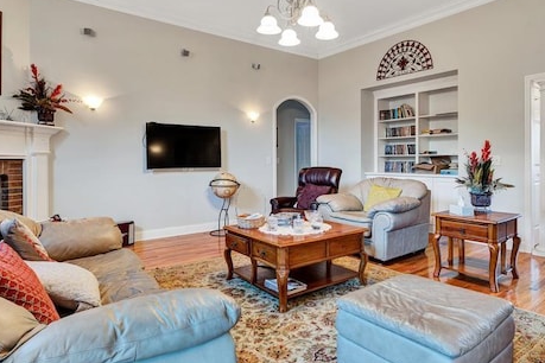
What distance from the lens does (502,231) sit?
294cm

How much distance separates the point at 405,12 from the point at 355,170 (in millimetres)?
2644

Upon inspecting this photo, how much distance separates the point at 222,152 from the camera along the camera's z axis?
5.84m

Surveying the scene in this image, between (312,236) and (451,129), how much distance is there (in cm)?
372

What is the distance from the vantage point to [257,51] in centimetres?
607

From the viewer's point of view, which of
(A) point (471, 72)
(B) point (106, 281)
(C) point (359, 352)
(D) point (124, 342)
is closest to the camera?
(D) point (124, 342)

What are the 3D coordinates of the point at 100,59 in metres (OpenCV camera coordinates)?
(-2.19, -1.58, 4.79)

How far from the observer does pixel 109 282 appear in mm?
2162

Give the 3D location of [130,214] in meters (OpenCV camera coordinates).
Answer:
(-1.90, 0.43, 5.12)

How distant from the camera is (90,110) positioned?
15.7 ft

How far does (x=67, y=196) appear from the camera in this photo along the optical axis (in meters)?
4.67

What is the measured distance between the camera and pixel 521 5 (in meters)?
3.88

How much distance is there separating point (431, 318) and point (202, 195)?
4.52m

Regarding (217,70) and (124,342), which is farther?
(217,70)

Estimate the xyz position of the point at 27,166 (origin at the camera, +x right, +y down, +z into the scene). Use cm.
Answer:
(-270, -18, 430)

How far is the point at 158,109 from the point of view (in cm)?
525

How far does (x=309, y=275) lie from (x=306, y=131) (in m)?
5.69

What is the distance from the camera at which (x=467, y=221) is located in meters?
3.01

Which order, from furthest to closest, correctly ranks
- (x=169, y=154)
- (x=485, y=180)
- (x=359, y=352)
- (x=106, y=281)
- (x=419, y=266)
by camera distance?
(x=169, y=154), (x=419, y=266), (x=485, y=180), (x=106, y=281), (x=359, y=352)

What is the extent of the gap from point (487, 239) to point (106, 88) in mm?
4725

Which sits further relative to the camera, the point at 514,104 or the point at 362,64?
the point at 362,64

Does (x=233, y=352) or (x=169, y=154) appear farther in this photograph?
(x=169, y=154)

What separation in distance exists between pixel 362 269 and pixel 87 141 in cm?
376
